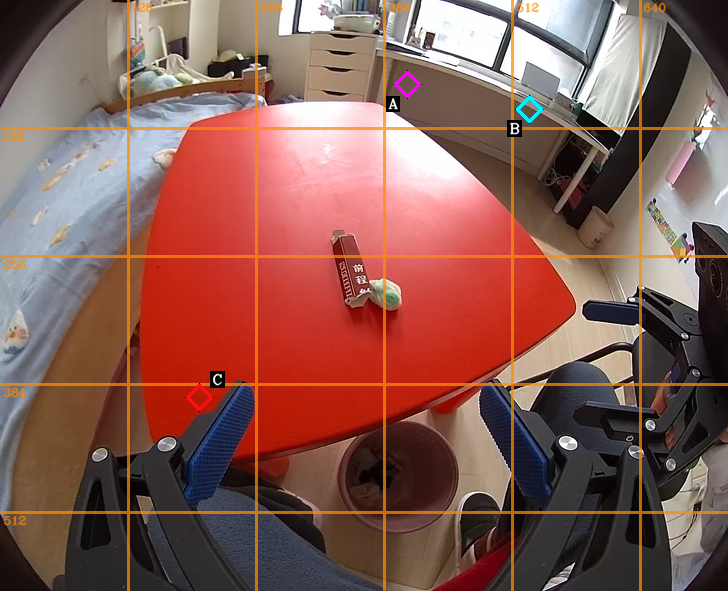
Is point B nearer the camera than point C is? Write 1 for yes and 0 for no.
0
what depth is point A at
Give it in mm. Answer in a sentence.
The depth is 1457 millimetres.
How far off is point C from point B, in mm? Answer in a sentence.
My estimate is 2248 millimetres.
